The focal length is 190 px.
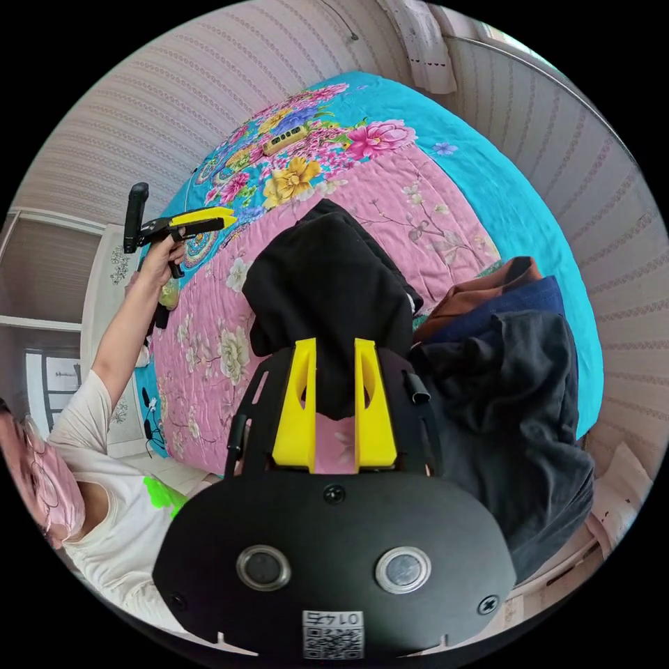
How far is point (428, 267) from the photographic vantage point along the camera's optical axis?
27.9 cm

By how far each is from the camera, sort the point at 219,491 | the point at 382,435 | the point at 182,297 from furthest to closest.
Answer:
the point at 182,297, the point at 382,435, the point at 219,491

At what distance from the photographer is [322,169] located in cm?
37.7

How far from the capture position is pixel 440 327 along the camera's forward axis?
15.4cm

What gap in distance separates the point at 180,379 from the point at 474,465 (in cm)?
79.7

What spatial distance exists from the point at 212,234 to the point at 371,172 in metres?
0.536

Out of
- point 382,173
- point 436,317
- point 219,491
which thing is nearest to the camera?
point 219,491

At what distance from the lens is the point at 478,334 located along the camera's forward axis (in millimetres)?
120

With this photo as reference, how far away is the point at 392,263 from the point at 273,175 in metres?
0.478

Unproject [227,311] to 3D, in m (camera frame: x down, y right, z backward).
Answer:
(-0.076, -0.278, -0.454)

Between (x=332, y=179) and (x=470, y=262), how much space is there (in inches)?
13.90

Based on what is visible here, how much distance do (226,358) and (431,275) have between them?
0.488m

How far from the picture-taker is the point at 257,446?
61mm

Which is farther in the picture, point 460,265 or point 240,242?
point 240,242

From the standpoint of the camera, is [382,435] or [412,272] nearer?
[382,435]

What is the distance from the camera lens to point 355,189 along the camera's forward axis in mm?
336

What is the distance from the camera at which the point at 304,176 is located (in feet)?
1.292

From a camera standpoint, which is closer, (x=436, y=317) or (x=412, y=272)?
(x=436, y=317)

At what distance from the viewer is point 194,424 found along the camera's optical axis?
1.710ft

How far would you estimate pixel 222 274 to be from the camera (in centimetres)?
47.3

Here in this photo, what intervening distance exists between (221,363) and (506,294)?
566 millimetres

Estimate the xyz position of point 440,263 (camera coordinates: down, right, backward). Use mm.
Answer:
(-123, 168, -272)

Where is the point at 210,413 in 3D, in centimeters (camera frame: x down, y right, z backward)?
(21.2, -36.5, -48.0)
